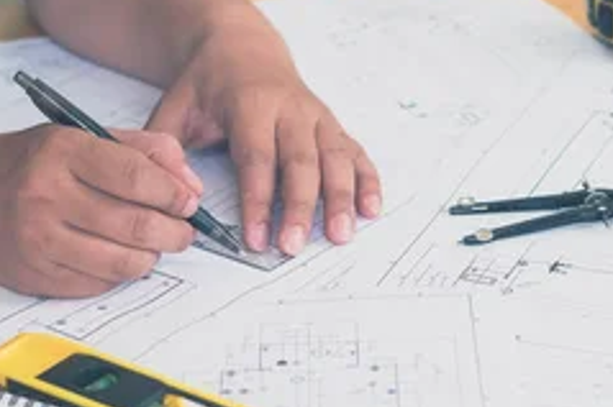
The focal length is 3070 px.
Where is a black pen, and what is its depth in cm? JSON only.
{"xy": [96, 129], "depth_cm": 158.6}
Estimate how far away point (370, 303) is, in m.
1.485
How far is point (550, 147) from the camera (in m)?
1.636
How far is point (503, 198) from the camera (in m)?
1.578
